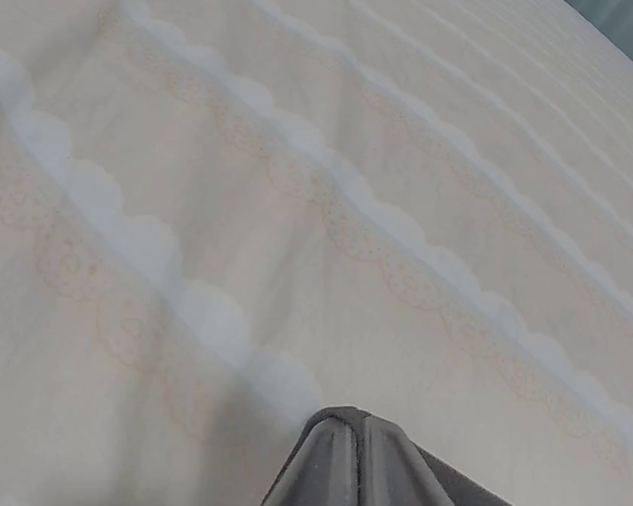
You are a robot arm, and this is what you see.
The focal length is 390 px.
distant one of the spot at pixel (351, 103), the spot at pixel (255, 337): spot at pixel (351, 103)
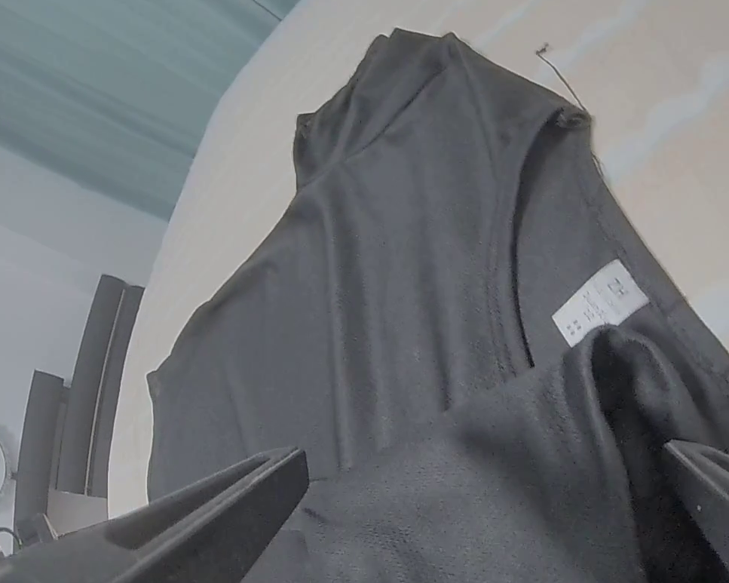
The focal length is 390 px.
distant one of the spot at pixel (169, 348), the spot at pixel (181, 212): spot at pixel (181, 212)
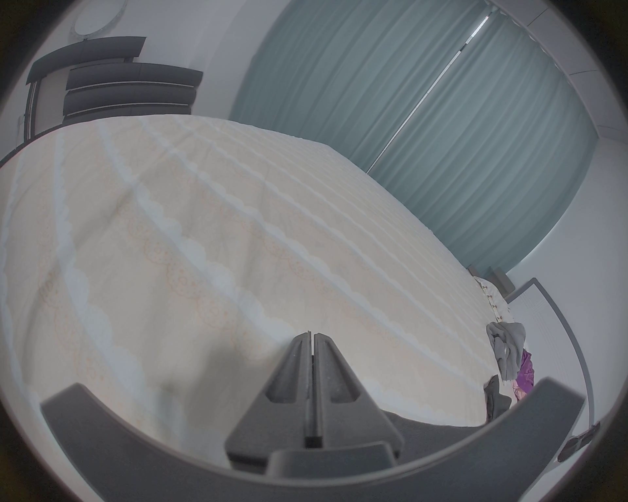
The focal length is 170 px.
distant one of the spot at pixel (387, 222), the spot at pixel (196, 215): spot at pixel (387, 222)
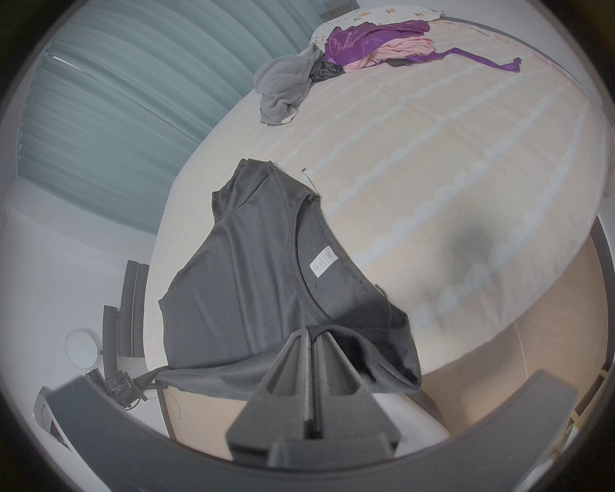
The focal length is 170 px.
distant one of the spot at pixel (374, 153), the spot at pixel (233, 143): spot at pixel (233, 143)
